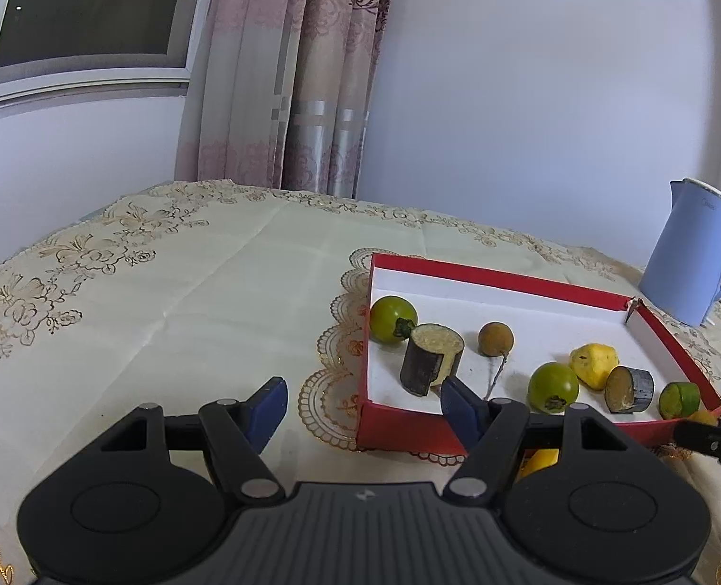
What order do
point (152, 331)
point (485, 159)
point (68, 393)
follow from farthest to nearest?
1. point (485, 159)
2. point (152, 331)
3. point (68, 393)

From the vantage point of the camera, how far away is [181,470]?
0.060 metres

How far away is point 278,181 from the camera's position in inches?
32.86

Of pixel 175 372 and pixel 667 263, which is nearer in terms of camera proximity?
pixel 175 372

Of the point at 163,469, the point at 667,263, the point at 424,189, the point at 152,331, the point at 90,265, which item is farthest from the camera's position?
the point at 424,189

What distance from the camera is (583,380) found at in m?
0.237

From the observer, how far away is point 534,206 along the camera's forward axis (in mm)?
1040

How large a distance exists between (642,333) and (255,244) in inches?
17.69

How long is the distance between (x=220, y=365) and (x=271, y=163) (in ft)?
2.326

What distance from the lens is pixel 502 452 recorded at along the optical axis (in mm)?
69

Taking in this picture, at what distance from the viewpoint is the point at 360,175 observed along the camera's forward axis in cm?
130.5

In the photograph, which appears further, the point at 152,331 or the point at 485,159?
the point at 485,159

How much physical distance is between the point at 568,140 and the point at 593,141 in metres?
0.083

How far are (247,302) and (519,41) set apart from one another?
1178 mm

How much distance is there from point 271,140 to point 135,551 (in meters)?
0.865

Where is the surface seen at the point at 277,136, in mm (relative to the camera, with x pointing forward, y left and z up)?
(792, 203, 381)

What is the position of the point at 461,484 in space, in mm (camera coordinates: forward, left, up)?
(60, -20, -38)

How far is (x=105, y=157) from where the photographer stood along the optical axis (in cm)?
61.8

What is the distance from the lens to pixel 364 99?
105.8 cm

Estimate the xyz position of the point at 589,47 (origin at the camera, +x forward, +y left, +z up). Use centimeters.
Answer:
(73.8, -71.7, 78.2)

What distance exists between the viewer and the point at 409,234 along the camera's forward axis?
47.8cm

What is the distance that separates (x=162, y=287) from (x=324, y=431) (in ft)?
0.643

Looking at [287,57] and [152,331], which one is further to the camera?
[287,57]
